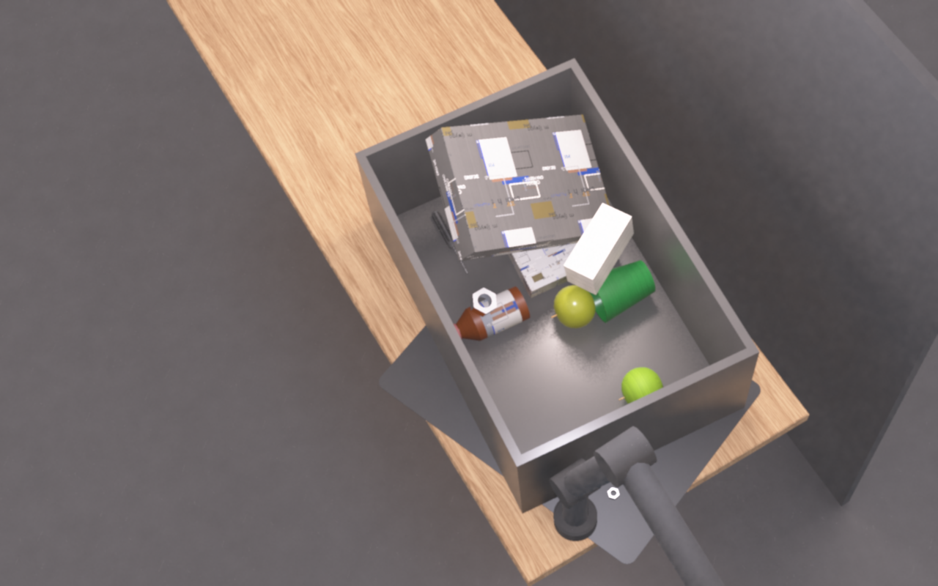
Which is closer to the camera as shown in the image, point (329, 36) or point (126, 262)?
point (329, 36)

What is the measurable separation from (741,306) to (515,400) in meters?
0.814

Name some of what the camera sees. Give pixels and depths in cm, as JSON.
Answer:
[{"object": "bottle", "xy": [495, 320], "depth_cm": 235.2}]

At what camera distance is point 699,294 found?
223.1cm

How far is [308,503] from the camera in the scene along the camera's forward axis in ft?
10.250

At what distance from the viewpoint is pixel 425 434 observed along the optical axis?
3.178 m

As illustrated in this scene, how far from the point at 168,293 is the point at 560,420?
1.382 m

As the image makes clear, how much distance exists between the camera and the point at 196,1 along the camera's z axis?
2765 mm

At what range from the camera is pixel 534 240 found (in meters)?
2.277

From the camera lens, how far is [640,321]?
2390mm

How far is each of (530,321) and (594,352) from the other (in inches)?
4.74

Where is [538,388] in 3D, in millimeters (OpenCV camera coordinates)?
(115, 157, 2349)

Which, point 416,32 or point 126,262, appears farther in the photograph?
point 126,262

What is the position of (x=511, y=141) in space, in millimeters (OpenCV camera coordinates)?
(69, -245, 2308)

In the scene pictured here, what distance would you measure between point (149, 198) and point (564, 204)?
1507 millimetres

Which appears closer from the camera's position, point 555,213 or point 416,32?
point 555,213

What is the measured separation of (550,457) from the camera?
209.4 centimetres

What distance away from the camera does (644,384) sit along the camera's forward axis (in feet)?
7.431
